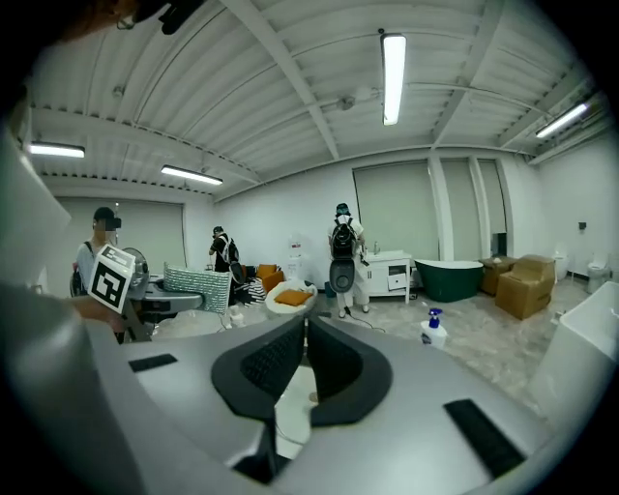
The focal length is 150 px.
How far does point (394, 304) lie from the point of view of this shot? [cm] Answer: 208.4 cm
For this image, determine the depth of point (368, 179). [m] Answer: 2.683 m
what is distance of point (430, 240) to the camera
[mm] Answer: 2352 mm
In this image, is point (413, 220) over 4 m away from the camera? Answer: No
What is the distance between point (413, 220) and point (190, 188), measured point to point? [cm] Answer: 529.6 cm
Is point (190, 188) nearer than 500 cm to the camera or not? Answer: Yes
